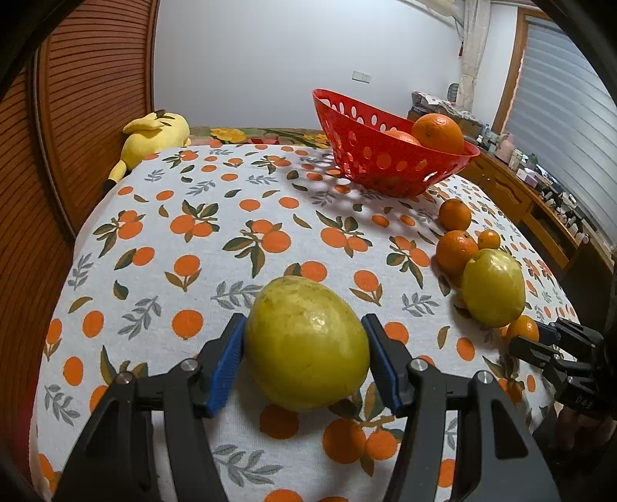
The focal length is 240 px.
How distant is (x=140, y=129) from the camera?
60.1 cm

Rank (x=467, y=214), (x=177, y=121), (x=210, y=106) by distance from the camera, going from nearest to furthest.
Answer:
1. (x=467, y=214)
2. (x=177, y=121)
3. (x=210, y=106)

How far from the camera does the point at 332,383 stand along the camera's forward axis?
0.258ft

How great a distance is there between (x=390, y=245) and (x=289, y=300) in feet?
0.514

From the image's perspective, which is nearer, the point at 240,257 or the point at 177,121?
the point at 240,257

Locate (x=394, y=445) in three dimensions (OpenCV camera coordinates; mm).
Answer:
(50, 107, 96)

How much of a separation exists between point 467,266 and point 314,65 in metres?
2.092

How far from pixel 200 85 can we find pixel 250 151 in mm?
1868

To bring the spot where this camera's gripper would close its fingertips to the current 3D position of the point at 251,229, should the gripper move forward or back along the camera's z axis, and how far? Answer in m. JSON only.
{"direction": "forward", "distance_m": 0.072}

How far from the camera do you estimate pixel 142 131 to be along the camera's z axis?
0.603 meters

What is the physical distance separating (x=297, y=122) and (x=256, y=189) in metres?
1.997

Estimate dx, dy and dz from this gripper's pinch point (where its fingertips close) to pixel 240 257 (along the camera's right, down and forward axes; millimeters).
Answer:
(-51, -34, 47)

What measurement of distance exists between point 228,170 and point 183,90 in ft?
6.463

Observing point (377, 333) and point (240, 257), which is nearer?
point (377, 333)

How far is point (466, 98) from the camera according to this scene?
1400mm

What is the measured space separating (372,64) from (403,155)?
212.8 cm

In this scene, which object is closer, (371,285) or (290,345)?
(290,345)

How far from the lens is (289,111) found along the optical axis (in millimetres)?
1808

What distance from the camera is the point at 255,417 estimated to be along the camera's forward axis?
101mm

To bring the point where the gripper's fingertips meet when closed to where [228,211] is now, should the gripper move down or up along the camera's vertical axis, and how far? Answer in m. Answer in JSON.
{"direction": "up", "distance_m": 0.078}

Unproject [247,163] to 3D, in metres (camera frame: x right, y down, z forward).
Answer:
(-0.080, -0.124, 0.295)

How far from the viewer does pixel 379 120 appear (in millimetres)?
365

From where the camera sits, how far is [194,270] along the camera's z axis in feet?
0.528

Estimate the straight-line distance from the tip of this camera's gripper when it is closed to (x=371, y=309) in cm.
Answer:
5.7

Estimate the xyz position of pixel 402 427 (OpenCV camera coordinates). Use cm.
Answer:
(5.6, 10.0, 10.4)

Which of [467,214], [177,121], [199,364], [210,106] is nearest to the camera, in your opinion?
[199,364]

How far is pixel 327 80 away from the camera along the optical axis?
163.1cm
